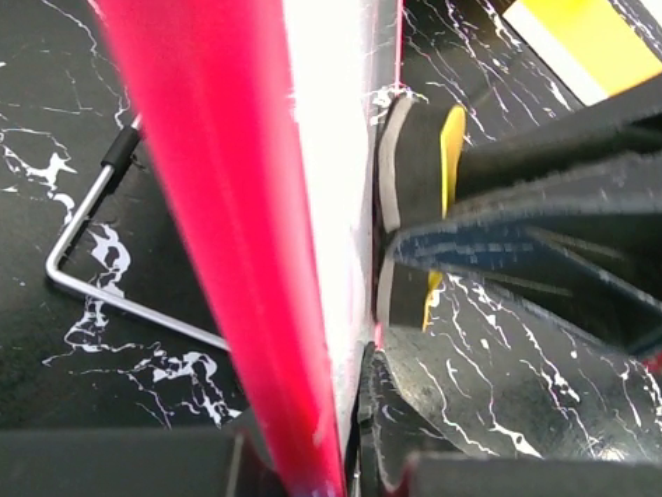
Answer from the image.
what depth is the point at <484, 444> at
Reply in plain English.
Answer:
About 13.0 in from the camera.
what depth is the point at <549, 399> at
Reply in plain English.
Answer:
About 14.5 in from the camera.
what depth is the point at <497, 347> at
Reply in plain English.
Answer:
About 14.3 in from the camera.
what depth is the point at <463, 468> at
Reply in plain English.
Answer:
About 1.4 in from the camera.
what depth is the point at <454, 65> at
Reply in plain English.
Answer:
About 18.0 in from the camera.
what depth is the point at <552, 74> at
Reply in plain English.
Answer:
About 20.9 in from the camera.
For this image, determine the depth of the point at <412, 87>. Reply in plain English.
Answer:
I'd say 16.5 in.
